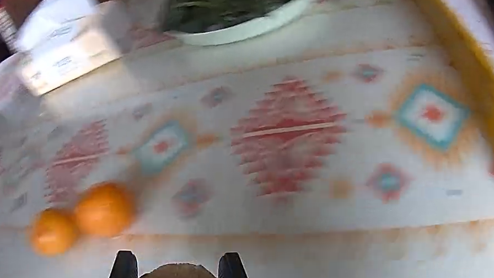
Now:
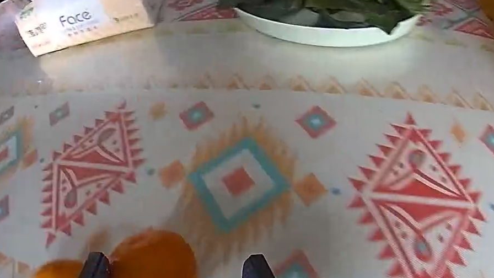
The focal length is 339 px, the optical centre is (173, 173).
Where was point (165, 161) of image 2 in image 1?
[120, 145]
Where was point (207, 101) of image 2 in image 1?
[150, 101]
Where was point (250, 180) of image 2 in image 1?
[168, 143]
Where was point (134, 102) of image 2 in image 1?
[105, 113]
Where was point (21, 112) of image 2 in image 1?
[30, 138]
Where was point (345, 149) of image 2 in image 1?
[233, 109]
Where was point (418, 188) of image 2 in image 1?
[286, 122]
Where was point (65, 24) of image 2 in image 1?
[56, 68]
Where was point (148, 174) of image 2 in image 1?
[110, 155]
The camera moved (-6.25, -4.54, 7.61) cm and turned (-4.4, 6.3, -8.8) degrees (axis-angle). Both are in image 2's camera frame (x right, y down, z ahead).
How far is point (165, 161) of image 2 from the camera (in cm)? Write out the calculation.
In image 1: (120, 145)
Lens distortion: small
Without the rotation = (120, 145) rotated by (4.4, -6.3, 8.8) degrees = (88, 107)
Parallax in x = 88 - 165 = -77 px
Pixels from centre = 88 - 173 = -85 px
Depth = (focal length × move right - pixels from centre × move ahead) / parallax = (339 × (-6.25) - (-85) × 7.61) / (-77) = (-2118.75 - (-646.85)) / (-77) = -1471.9 / (-77) = 19.1 cm
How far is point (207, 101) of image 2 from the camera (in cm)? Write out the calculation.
In image 1: (150, 101)
Lens distortion: small
Without the rotation = (150, 101) rotated by (4.4, -6.3, 8.8) degrees = (125, 67)
Parallax in x = 125 - 207 = -82 px
Pixels from centre = 125 - 173 = -48 px
Depth = (focal length × move right - pixels from centre × move ahead) / parallax = (339 × (-6.25) - (-48) × 7.61) / (-82) = (-2118.75 - (-365.28)) / (-82) = -1753.47 / (-82) = 21.4 cm
